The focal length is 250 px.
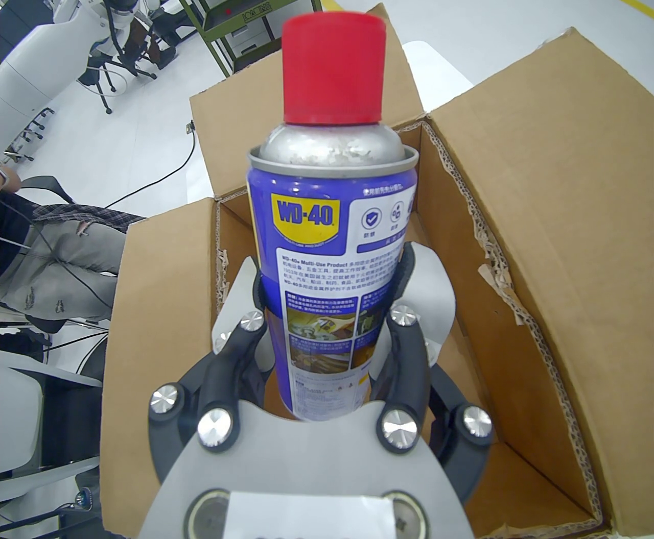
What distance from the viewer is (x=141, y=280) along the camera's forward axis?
0.247m

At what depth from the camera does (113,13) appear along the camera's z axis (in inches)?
12.10

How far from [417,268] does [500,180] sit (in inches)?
5.01

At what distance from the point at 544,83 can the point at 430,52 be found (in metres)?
0.416

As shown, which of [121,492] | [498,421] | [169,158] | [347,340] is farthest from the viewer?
[169,158]

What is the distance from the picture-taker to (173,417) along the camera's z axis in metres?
0.067

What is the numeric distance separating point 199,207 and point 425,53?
534 millimetres

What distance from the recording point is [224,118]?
258 mm

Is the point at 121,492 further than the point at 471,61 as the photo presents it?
No

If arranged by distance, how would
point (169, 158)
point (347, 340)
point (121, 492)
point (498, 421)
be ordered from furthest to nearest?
point (169, 158), point (498, 421), point (121, 492), point (347, 340)

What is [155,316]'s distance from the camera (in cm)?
22.8

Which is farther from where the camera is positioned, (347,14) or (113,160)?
(113,160)

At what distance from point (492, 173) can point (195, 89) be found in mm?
2389

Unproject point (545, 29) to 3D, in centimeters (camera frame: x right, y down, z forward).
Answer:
(130.4, -130.3, 116.2)

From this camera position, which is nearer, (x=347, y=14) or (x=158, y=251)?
(x=347, y=14)

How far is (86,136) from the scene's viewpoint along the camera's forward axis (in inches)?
83.38

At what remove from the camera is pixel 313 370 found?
11.7 cm

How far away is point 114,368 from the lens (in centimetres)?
21.9

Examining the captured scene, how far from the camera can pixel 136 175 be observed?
65.00 inches

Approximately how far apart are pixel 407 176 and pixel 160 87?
111.38 inches

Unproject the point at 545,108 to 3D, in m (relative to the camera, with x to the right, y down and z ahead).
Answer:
(0.163, -0.107, 0.155)

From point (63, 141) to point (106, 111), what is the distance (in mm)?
582

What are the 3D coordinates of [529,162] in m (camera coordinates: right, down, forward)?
(0.145, -0.066, 0.154)
